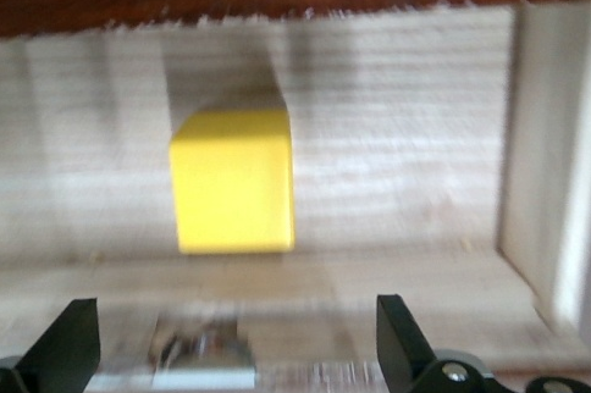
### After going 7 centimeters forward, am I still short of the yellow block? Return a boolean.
False

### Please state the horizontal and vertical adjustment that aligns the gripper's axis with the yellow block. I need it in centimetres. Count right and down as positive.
(-0.4, -4.5)

